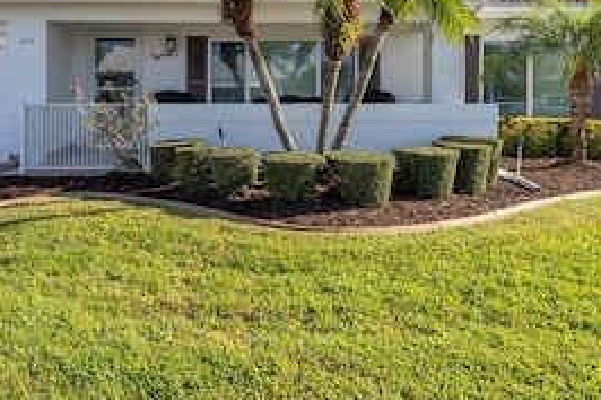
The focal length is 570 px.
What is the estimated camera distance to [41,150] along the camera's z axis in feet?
32.9

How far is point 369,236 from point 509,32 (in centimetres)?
705

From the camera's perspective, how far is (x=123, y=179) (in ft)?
30.4

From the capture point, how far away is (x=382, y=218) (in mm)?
7468

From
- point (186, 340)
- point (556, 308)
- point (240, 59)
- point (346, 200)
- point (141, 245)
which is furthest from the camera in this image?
point (240, 59)

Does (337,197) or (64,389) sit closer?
(64,389)

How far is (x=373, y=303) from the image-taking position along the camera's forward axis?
510cm

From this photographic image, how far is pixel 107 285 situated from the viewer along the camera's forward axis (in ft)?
17.0

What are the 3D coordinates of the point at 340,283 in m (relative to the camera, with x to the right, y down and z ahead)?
(0.30, 0.71, 5.44)

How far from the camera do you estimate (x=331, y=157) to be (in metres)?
8.24

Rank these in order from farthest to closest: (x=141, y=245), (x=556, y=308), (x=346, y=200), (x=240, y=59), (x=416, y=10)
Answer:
(x=240, y=59)
(x=416, y=10)
(x=346, y=200)
(x=141, y=245)
(x=556, y=308)

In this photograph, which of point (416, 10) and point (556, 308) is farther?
point (416, 10)

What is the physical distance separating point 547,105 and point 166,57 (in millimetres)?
9967

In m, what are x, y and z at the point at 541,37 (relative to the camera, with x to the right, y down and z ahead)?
(4.31, -3.06, 11.01)

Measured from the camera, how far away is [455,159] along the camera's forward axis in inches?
337

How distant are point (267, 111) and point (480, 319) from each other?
6.30 meters

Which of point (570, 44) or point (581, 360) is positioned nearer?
point (581, 360)

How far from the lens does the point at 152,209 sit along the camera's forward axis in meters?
7.55

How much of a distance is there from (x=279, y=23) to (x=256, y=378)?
10.8 metres

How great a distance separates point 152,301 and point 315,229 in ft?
8.24

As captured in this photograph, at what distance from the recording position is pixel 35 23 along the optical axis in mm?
11207

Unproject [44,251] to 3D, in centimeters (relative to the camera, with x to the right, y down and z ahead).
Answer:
(-271, 54, 581)

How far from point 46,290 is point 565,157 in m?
11.4
